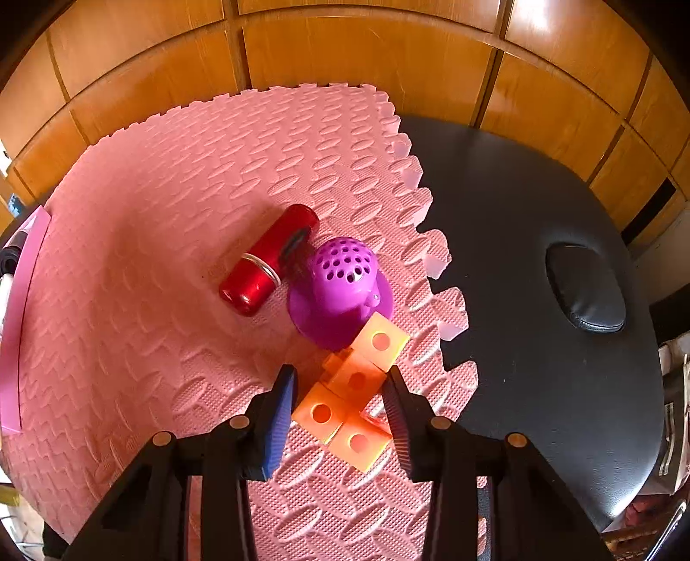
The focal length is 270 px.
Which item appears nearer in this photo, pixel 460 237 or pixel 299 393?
pixel 299 393

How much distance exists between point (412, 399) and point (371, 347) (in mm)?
29

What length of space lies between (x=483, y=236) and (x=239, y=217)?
20.1cm

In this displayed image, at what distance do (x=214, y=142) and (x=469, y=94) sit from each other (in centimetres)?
38.9

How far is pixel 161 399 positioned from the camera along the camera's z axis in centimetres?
11.8

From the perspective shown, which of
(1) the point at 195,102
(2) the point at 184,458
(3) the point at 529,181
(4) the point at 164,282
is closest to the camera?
(2) the point at 184,458

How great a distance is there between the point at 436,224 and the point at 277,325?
148mm

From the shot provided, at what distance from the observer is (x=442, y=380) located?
0.421 ft

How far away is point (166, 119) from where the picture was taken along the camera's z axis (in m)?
0.271

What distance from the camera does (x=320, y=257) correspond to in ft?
0.360

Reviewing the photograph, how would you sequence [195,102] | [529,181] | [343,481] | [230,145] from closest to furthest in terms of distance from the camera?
[343,481]
[230,145]
[529,181]
[195,102]

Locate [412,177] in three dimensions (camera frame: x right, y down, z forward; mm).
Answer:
(62, -105, 203)

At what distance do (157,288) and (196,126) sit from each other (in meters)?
0.243

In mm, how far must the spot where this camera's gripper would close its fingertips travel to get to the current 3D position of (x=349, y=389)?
23

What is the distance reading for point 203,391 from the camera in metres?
0.122

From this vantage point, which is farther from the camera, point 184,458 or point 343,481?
point 343,481

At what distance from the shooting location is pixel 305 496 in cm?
10.1

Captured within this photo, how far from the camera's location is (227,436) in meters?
0.070

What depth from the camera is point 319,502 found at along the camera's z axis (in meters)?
0.100

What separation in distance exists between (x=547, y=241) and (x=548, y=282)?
0.059 m

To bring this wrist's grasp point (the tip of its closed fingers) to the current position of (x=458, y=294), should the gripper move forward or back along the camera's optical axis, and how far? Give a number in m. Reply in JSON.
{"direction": "forward", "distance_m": 0.023}

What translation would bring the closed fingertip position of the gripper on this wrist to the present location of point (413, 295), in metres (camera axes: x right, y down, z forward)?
(0.042, -0.040, 0.021)

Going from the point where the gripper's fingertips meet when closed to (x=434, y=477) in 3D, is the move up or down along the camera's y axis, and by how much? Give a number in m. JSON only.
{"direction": "down", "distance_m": 0.017}

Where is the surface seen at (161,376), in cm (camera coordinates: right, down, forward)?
(-10.3, 4.3, 12.4)

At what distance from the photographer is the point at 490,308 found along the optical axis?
0.175 meters

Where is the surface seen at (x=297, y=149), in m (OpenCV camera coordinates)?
(-0.039, -0.139, 0.213)

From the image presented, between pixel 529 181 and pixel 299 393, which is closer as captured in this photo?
pixel 299 393
